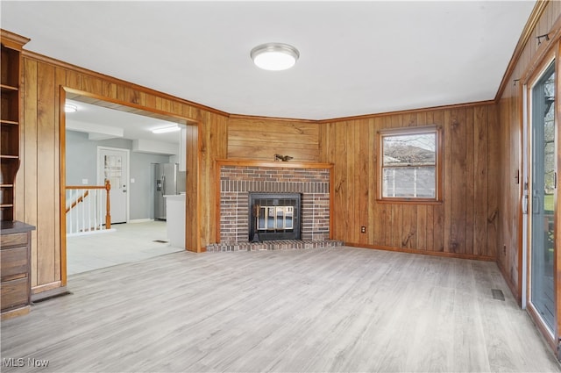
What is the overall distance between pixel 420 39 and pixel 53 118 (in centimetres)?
356

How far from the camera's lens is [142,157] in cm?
919

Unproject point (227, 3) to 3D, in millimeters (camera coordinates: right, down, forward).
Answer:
(-364, -1258, 2117)

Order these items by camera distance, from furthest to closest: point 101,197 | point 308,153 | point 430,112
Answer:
point 101,197 → point 308,153 → point 430,112

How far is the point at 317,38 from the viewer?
2.61 metres

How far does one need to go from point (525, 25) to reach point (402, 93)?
1.78 metres

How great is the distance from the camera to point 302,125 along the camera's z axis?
19.1 feet

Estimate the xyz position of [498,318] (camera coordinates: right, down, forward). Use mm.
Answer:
(1781, 1075, 2521)

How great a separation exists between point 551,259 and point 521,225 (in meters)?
0.49

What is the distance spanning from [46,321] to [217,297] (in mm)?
1353

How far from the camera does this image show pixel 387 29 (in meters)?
2.46

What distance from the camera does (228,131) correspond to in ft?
17.8

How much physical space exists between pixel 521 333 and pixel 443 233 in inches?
104

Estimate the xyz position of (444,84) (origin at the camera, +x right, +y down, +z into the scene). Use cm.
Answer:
(201, -124, 377)

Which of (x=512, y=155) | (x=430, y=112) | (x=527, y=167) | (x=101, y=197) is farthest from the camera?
(x=101, y=197)

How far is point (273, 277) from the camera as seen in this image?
11.8 ft

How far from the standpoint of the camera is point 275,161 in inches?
215

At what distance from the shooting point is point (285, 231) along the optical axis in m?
5.57

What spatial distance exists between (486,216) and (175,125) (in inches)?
241

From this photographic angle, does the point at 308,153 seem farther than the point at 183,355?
Yes

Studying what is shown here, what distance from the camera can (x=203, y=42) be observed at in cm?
272

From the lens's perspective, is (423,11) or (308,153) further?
(308,153)

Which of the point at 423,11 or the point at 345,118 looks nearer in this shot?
the point at 423,11
